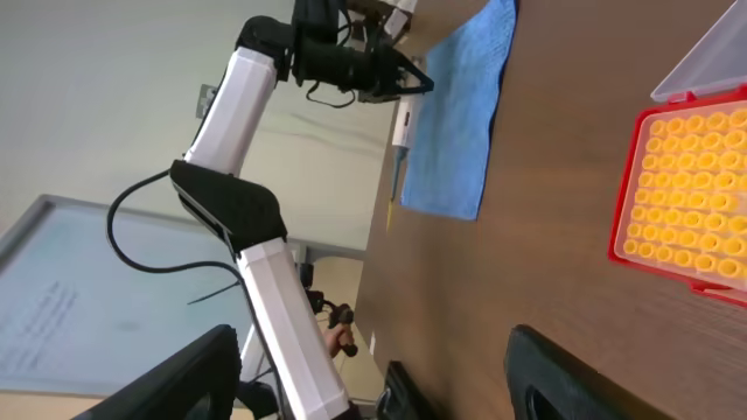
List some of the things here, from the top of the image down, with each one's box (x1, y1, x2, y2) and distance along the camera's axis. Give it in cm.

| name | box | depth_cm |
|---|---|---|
| blue cloth | [400, 0, 516, 220] | 58.1 |
| whiteboard | [0, 205, 251, 396] | 107.0 |

